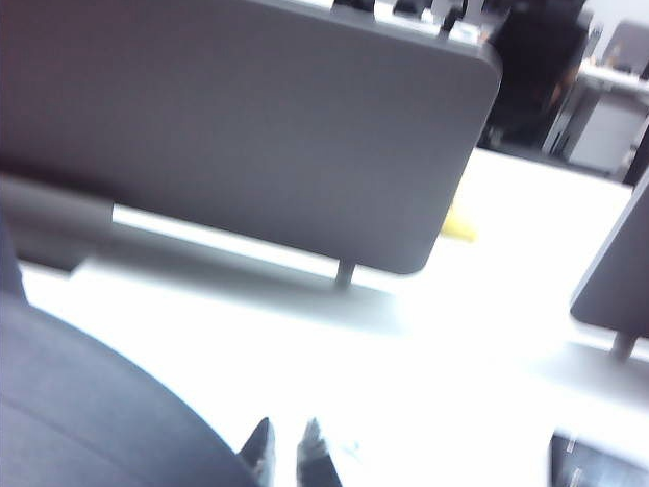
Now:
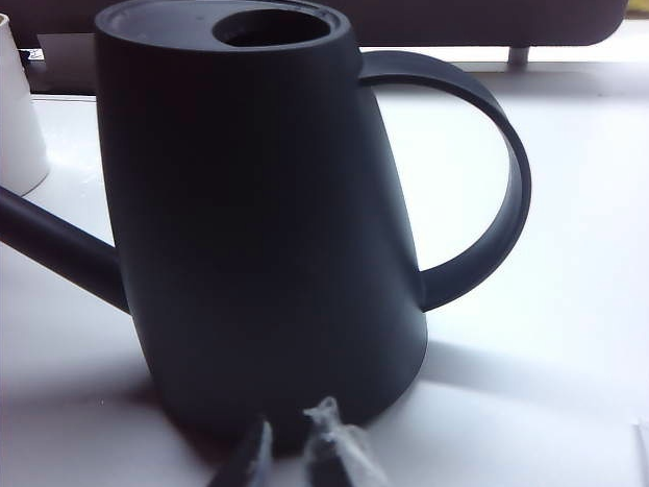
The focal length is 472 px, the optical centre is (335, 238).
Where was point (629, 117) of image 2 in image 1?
[415, 376]
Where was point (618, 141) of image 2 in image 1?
[400, 408]
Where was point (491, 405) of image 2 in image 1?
out of view
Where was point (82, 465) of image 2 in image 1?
out of view
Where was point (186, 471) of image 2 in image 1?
out of view
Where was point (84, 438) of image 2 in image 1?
out of view
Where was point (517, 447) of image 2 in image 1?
out of view
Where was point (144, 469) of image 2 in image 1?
out of view
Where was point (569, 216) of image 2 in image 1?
out of view
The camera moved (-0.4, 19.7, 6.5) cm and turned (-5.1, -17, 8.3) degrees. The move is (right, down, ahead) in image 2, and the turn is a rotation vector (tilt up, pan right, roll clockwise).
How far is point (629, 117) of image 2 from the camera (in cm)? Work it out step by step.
Match in image 1: (415, 376)
Lens distortion: small
Without the rotation = (415, 376) rotated by (5.1, 17, -8.3) degrees = (586, 319)
Disparity in y = 319 - 117 = 202 px
Pixels from centre = 319 - 238 = 81 px
Depth = (focal length * move down - pixels from centre * move ahead) / disparity = (472 * 19.7 - 81 * 6.5) / 202 = (9298.4 - 526.5) / 202 = 8771.9 / 202 = 43.4 cm
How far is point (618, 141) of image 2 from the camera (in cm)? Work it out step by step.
Match in image 1: (400, 408)
Lens distortion: small
Without the rotation = (400, 408) rotated by (5.1, 17, -8.3) degrees = (573, 353)
Disparity in y = 353 - 141 = 212 px
Pixels from centre = 353 - 238 = 115 px
Depth = (focal length * move down - pixels from centre * move ahead) / disparity = (472 * 19.7 - 115 * 6.5) / 212 = (9298.4 - 747.5) / 212 = 8550.9 / 212 = 40.3 cm
